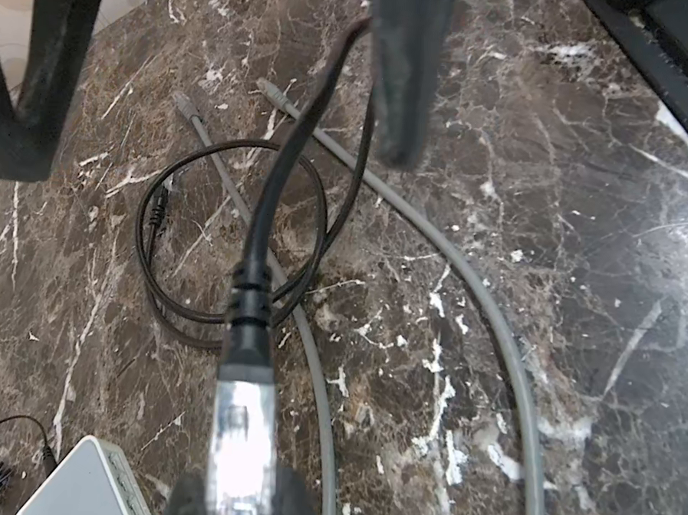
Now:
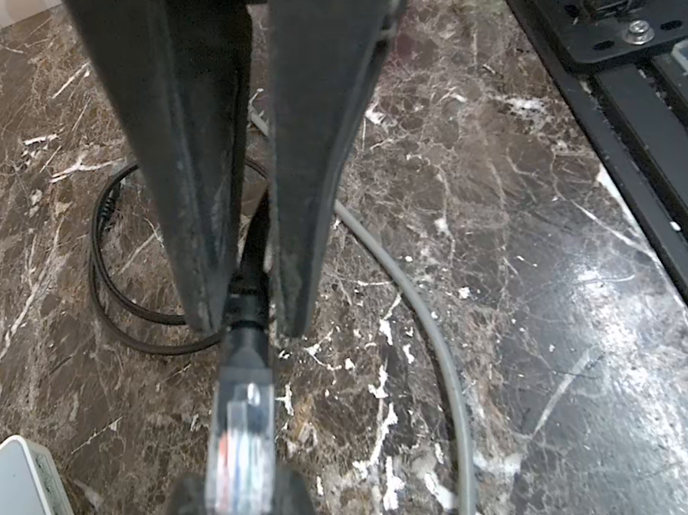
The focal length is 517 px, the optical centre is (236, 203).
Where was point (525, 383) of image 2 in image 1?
[590, 343]
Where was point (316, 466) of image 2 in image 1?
[374, 445]
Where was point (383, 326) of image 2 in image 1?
[433, 299]
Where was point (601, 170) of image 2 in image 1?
[661, 108]
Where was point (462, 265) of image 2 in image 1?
[513, 227]
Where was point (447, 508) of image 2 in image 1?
[514, 479]
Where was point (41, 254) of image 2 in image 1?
[101, 265]
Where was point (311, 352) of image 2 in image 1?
[362, 332]
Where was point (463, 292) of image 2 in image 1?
[516, 255]
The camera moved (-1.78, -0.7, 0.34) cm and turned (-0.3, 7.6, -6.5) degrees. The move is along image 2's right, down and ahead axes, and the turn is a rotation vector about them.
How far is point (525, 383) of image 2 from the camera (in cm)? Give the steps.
Match in image 1: (590, 343)
Lens distortion: small, but non-square pixels can throw off triangulation
Depth ≈ 23.4 cm
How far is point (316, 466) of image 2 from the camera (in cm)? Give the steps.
Match in image 1: (374, 445)
Lens distortion: small, but non-square pixels can throw off triangulation
Depth ≈ 24.6 cm
